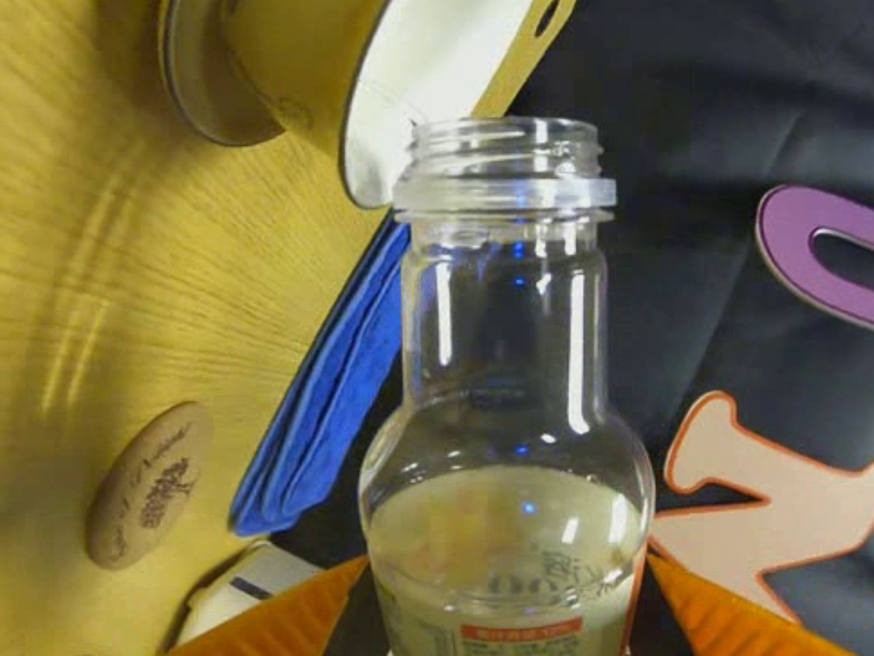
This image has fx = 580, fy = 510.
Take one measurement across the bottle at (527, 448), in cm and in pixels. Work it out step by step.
True size ~ 5.2 cm
Edges: (381, 430), (650, 465)
Size in the image = sqrt((650 - 381)**2 + (465 - 430)**2) = 271 px
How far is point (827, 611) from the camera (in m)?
0.563
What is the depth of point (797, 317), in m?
0.647
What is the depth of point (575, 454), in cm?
9.7
